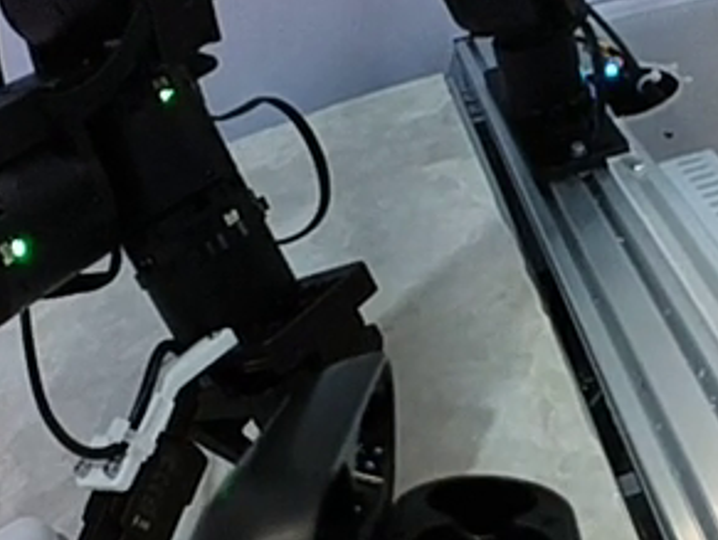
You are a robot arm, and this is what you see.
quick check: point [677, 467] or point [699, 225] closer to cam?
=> Point [677, 467]
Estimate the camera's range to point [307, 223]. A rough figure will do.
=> About 61cm
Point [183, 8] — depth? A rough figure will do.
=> About 28cm
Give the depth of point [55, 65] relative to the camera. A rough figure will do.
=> About 29cm
